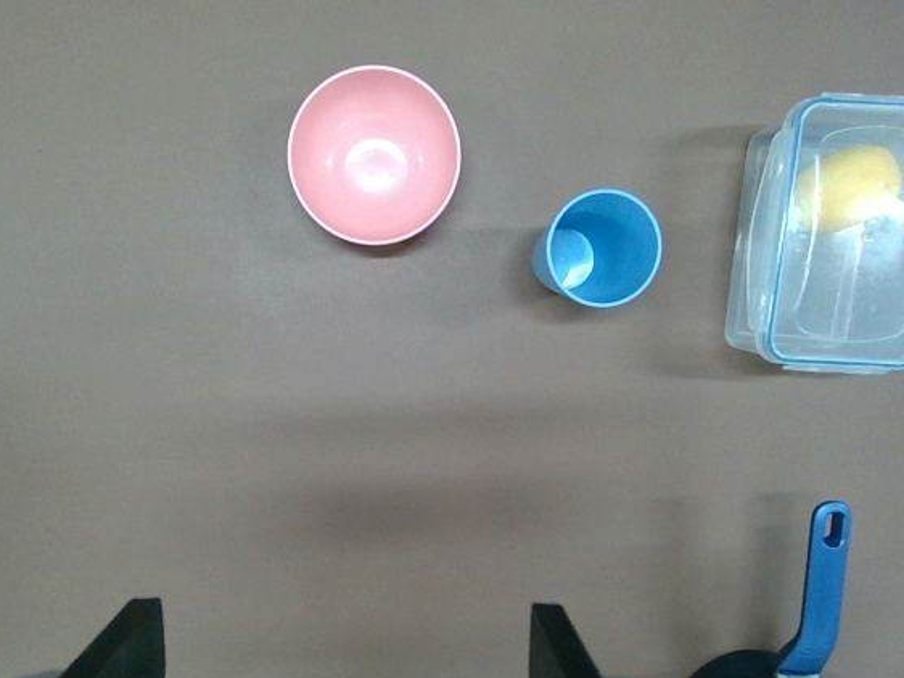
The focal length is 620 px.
Input: how much further forward from the gripper tips to the pink bowl at (373, 136)
Output: 0.382 meters from the fingertips.
